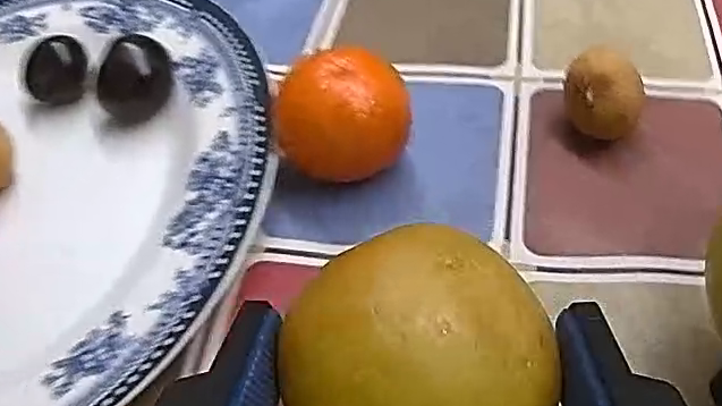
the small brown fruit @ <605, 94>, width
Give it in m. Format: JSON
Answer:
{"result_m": 0.026}
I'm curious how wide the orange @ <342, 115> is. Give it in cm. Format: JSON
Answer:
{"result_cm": 3.9}
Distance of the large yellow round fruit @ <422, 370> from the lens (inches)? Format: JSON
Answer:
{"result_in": 4.0}
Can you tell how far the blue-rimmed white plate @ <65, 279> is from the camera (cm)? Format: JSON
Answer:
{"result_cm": 18.3}
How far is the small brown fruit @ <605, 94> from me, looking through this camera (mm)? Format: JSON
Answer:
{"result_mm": 201}
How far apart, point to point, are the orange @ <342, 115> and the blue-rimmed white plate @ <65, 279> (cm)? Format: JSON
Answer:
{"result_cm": 9.6}
